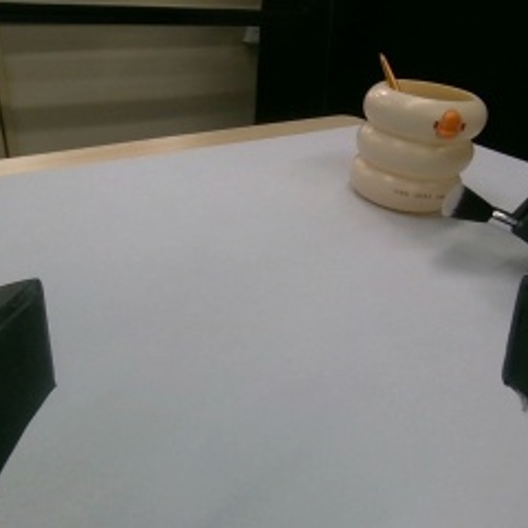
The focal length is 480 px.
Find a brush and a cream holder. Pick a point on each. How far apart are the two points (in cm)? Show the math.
Brush: at (467, 205), depth ≈ 34.5 cm
Cream holder: at (427, 117), depth ≈ 37.8 cm
Offset in the image plane ≈ 7.6 cm
Depth offset = 37.8 − 34.5 = 3.3 cm
Straight-line distance = √(offset in the image plane² + depth offset²) = √(7.6² + 3.3²) = 8.3 cm
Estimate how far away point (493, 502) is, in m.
0.19
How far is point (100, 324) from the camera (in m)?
0.27
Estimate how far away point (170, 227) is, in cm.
37.0
